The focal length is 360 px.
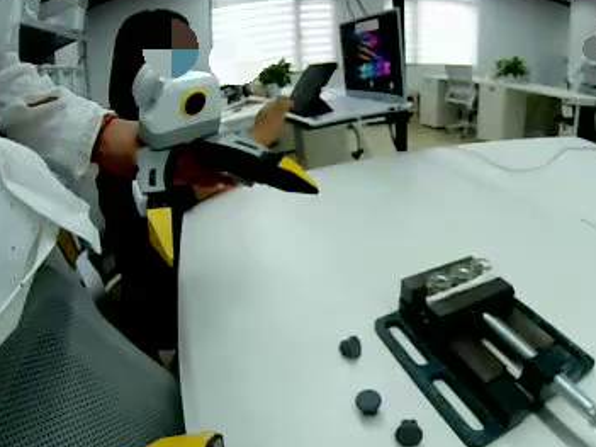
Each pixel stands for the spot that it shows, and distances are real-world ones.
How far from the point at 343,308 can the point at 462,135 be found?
13.625 feet

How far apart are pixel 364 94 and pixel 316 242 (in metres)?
0.66

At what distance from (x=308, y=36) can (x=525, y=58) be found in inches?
134.50

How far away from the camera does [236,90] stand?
3299mm

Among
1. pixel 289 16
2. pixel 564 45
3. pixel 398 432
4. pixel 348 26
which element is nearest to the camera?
pixel 398 432

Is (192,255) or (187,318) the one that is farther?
(192,255)

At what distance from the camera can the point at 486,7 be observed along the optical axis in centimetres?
418.5

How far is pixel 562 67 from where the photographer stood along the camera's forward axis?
15.051 feet

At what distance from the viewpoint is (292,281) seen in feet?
1.31

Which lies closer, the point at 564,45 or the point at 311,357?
the point at 311,357

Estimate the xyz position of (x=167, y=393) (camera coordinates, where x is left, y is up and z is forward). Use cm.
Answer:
(12.6, -14.0, 28.2)

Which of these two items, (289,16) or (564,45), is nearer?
(289,16)

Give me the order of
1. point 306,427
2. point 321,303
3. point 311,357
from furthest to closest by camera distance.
point 321,303 → point 311,357 → point 306,427

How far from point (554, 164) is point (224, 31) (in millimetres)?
4247

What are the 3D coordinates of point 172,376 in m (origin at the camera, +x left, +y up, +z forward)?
(0.128, -0.136, 0.308)

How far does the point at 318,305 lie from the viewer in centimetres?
35.3

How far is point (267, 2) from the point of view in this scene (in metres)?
3.92

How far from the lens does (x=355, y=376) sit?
26.1 cm

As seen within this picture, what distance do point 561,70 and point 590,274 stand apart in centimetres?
650.6

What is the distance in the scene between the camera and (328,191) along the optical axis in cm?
63.6

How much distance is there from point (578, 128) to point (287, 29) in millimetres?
3540

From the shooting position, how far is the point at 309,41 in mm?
4238

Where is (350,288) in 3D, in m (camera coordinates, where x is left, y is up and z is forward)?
(-0.054, -0.067, 0.368)
